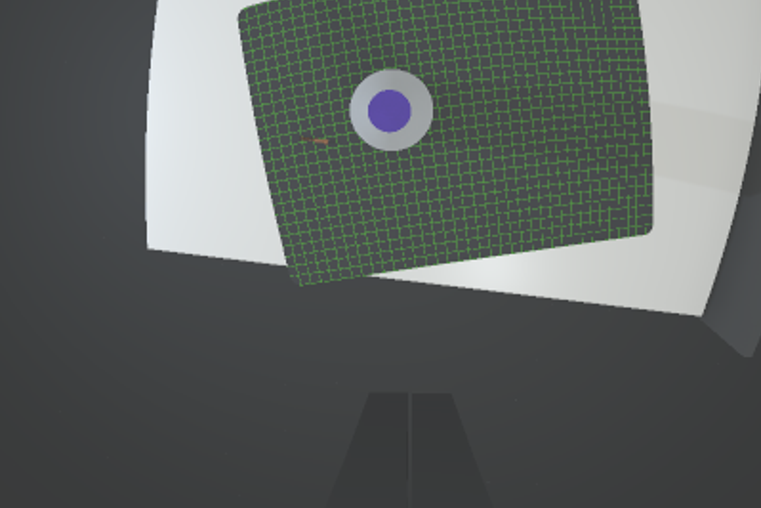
Along the gripper's pointing direction, would the bottle located at (391,109) lie beyond a 400 mm advance? Answer yes or no.
No
Measure the sideways offset of the bottle located at (391,109) from the jaws. (Unit: mm)
14 mm left
